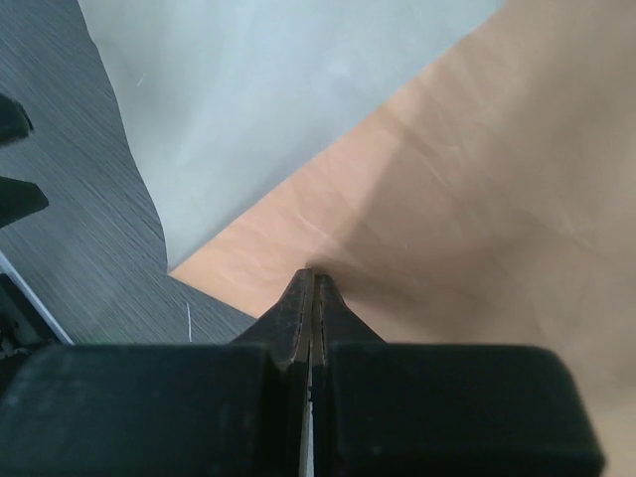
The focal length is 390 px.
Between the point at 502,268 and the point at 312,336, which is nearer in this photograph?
the point at 312,336

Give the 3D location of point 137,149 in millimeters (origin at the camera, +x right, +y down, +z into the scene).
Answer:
(-104, -51, 222)

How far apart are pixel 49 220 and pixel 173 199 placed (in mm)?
130

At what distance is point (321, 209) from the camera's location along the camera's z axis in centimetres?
16.6

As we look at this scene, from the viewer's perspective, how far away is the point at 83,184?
0.25 metres

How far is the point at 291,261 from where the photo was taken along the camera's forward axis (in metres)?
0.18

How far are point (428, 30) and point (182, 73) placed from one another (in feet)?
0.41

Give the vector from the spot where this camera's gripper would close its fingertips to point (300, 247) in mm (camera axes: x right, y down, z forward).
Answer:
(-6, -14, 24)

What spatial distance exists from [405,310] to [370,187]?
2.10 inches

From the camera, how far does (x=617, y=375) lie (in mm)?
129

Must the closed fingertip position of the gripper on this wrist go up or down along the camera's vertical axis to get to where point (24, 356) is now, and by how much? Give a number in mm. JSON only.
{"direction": "down", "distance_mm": 77}

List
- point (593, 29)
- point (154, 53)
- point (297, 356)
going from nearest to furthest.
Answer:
point (297, 356) < point (593, 29) < point (154, 53)

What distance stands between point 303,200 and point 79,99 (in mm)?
175

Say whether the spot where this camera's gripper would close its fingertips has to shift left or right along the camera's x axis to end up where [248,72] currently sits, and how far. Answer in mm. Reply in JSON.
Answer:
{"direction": "left", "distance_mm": 30}

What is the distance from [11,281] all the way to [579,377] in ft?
1.27

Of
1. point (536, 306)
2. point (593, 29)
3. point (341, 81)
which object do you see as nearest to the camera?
point (593, 29)

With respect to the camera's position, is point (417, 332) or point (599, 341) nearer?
point (599, 341)

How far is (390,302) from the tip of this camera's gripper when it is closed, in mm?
36

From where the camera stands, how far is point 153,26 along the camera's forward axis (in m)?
0.20

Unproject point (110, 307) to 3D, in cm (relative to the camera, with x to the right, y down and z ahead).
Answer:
(-13.9, 4.6, 25.8)

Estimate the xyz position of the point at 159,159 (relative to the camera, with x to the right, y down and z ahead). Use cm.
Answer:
(-8.9, -4.4, 21.6)

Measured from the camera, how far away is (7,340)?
31.9cm

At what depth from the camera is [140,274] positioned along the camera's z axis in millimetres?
239

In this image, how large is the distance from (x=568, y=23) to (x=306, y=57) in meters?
0.10

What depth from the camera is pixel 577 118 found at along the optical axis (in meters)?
0.12

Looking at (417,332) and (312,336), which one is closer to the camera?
(312,336)

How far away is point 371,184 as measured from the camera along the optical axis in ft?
0.51
